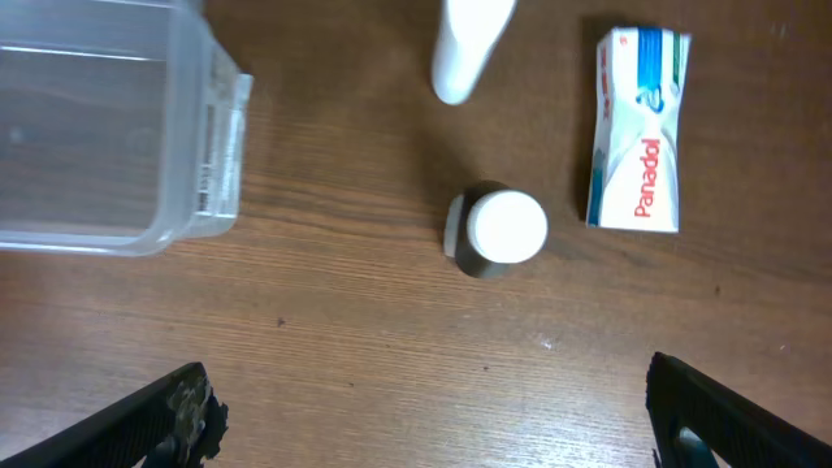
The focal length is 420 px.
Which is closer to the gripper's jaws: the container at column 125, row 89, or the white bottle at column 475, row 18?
white bottle
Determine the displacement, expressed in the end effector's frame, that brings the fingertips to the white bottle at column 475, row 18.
right: 0.027 m, up: 0.080 m, forward: 0.138 m
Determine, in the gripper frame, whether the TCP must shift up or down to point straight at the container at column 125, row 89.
up
